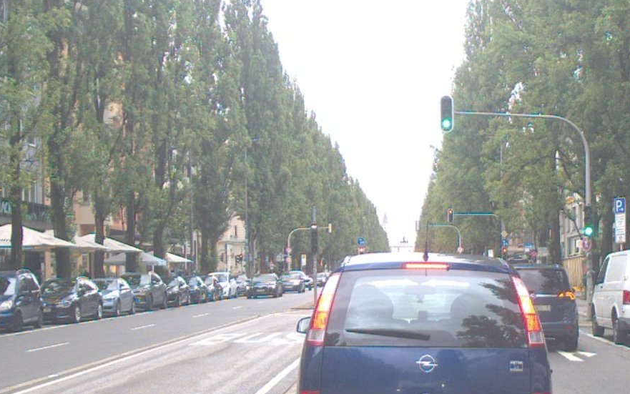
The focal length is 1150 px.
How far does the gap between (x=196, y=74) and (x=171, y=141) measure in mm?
4678

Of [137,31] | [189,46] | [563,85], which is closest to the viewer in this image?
[563,85]

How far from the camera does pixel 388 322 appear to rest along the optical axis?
7.34 meters

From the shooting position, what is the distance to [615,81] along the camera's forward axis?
53.3 meters

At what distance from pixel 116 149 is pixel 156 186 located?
726cm

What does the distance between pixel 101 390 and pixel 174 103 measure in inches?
2591

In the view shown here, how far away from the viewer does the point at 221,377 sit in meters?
15.6

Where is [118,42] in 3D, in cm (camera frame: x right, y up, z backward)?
(-1173, 879, -7177)

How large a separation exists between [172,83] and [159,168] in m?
8.55

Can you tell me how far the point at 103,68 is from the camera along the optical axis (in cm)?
6415

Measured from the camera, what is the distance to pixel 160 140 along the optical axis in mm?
71349

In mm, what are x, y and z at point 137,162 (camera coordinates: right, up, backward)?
(-9465, 1728, -63626)

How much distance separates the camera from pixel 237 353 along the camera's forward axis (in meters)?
19.7

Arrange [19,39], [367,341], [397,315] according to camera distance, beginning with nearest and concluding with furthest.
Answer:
[367,341] < [397,315] < [19,39]

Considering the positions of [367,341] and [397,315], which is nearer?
[367,341]

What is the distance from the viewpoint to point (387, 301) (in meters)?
7.43

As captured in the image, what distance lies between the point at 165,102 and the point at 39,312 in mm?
36894

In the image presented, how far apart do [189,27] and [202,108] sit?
16.7 ft

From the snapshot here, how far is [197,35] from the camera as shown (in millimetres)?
80124

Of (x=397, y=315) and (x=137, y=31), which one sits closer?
(x=397, y=315)

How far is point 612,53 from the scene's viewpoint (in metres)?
46.8

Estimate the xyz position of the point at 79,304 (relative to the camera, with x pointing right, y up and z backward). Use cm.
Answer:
(-773, -340, -3880)

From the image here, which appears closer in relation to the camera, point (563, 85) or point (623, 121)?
point (623, 121)
